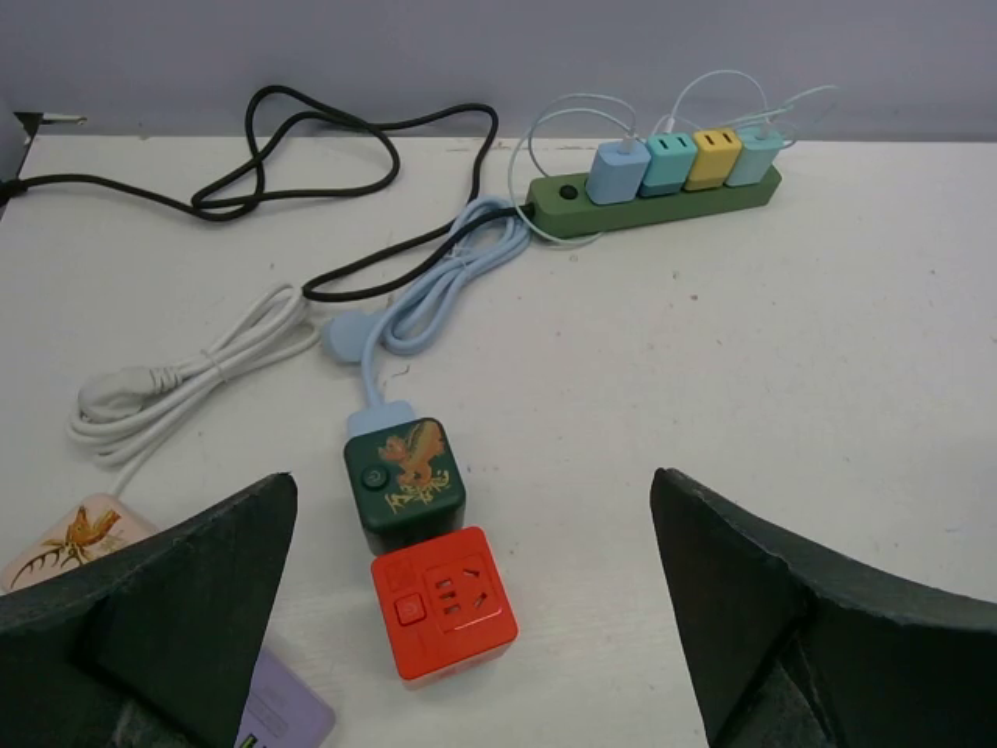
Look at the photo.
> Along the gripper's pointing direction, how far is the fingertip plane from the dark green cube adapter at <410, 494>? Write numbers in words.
nine centimetres
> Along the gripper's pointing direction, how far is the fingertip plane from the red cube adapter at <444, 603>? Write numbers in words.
three centimetres
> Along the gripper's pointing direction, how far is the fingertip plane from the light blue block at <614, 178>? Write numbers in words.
thirty-seven centimetres
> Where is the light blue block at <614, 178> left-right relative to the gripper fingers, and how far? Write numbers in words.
right: ten centimetres
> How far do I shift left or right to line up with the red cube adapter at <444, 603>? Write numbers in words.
left: two centimetres
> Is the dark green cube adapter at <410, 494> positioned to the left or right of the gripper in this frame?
left
